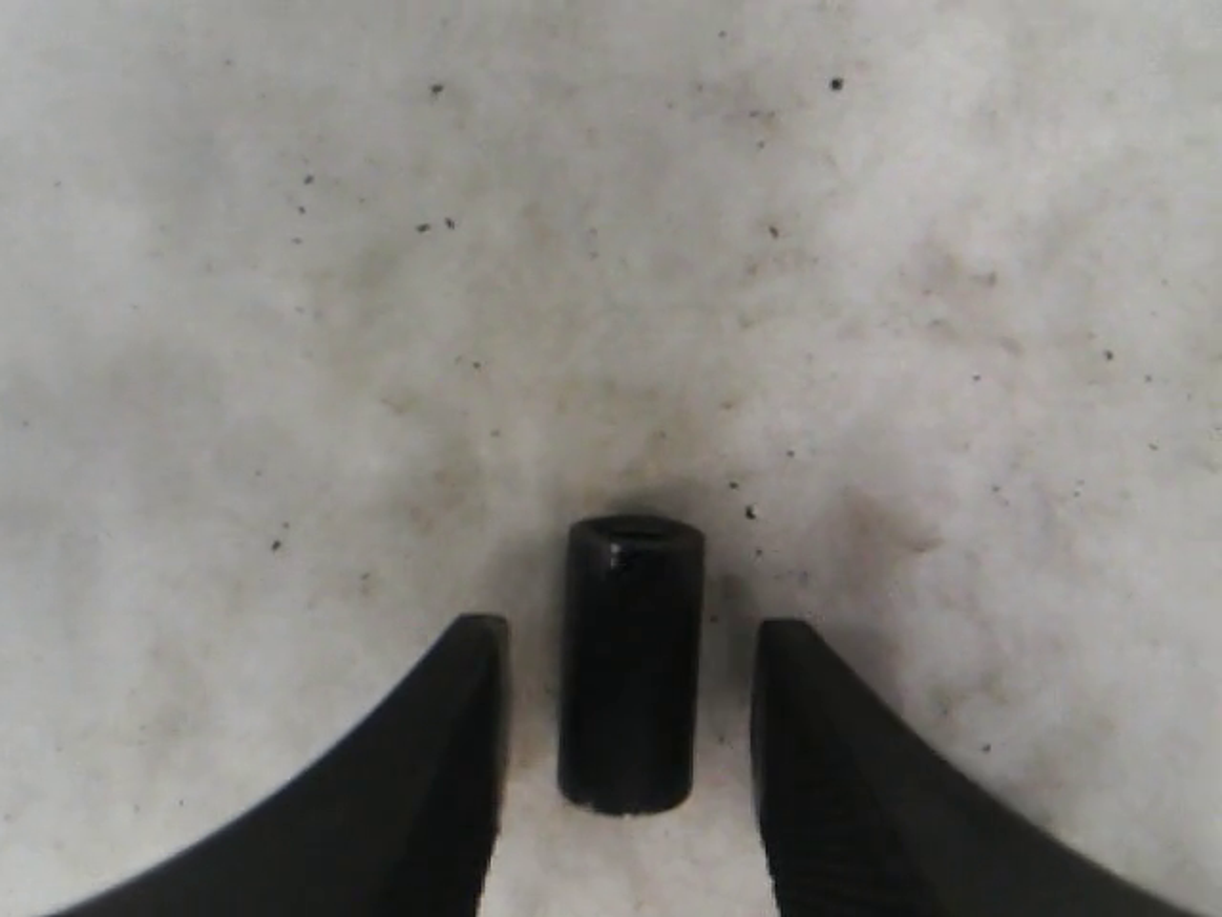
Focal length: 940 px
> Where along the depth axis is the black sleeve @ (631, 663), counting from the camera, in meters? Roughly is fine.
Roughly 0.12 meters.
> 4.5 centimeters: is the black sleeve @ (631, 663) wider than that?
No.
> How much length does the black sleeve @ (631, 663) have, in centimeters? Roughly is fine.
Roughly 4 centimeters.
